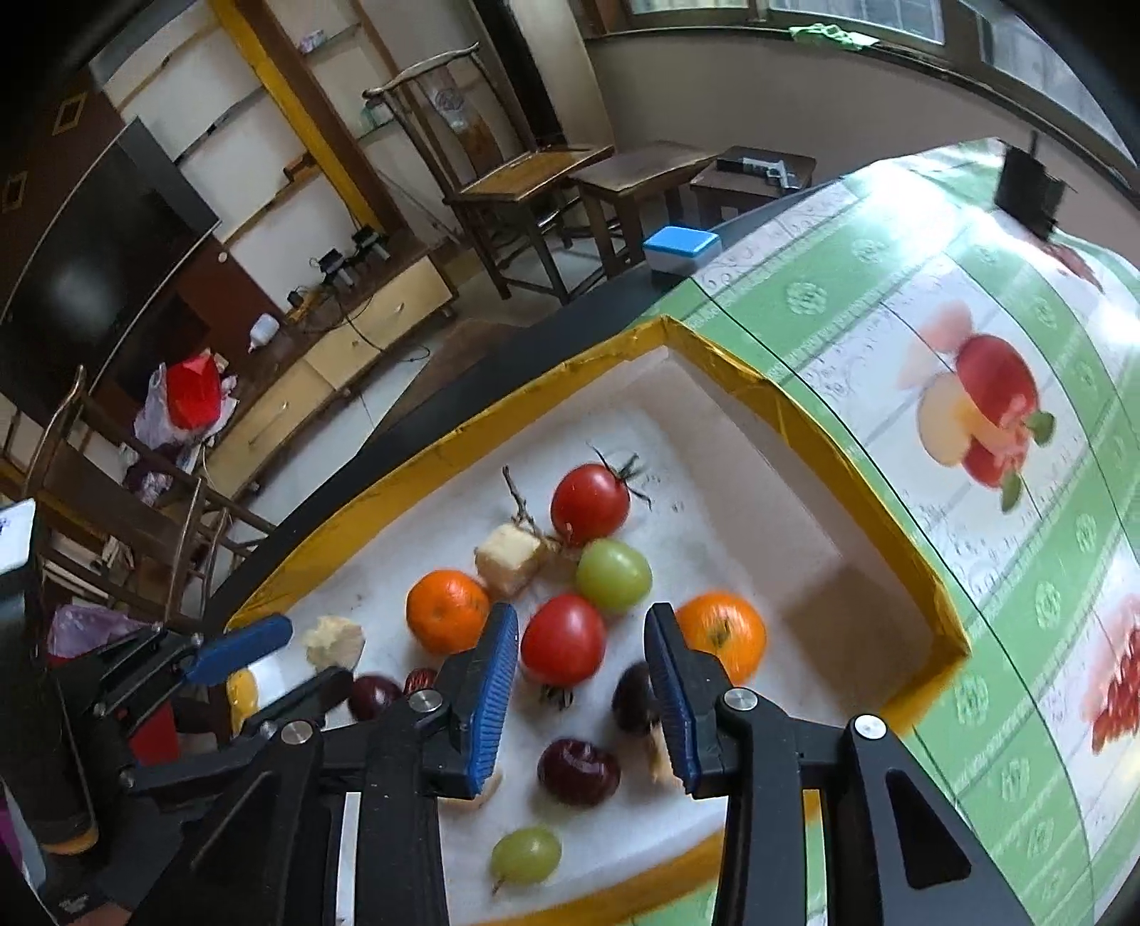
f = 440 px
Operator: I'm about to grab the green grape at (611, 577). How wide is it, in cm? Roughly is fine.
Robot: 3
